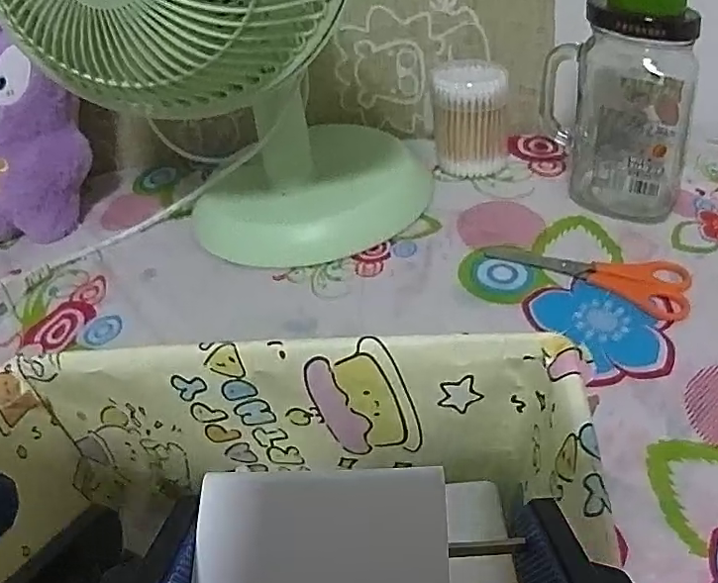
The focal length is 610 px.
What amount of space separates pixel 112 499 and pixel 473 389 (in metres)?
0.160

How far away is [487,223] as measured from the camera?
389 mm

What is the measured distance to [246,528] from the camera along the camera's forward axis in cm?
9.8

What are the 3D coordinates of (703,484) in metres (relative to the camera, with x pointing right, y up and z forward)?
(0.149, -0.080, 0.223)

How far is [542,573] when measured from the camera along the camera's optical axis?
0.308 ft

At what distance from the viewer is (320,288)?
35.7 centimetres

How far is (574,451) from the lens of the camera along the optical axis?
0.465 feet

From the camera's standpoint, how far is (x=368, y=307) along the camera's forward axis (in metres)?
0.339

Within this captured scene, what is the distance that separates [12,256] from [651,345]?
47.2cm

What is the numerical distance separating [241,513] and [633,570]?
175mm

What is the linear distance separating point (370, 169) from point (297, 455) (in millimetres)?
258

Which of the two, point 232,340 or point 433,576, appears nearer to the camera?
point 433,576

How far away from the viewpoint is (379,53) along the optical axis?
0.470 m

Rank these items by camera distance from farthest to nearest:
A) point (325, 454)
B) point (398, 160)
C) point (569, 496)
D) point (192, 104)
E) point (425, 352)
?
point (398, 160)
point (192, 104)
point (325, 454)
point (425, 352)
point (569, 496)

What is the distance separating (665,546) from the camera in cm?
20.5

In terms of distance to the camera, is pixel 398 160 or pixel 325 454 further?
pixel 398 160

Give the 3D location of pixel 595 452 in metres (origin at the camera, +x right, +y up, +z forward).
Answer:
(0.059, -0.039, 0.139)

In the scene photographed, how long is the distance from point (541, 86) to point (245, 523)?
0.459 m

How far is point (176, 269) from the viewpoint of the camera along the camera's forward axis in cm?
39.6

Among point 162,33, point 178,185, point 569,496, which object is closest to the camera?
point 569,496

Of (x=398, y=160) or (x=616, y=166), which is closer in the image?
(x=616, y=166)

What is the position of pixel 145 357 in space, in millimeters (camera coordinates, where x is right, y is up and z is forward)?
(-68, -20, 186)
